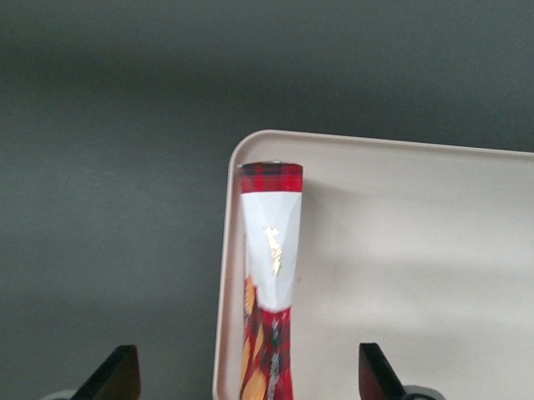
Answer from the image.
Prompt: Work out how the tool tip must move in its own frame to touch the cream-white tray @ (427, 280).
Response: 151 mm to the right, 25 mm down, 172 mm forward

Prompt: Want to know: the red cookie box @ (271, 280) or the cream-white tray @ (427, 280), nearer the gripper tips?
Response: red cookie box

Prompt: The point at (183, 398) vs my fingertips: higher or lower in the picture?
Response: lower

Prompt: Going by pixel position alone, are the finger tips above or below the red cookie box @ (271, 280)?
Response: below

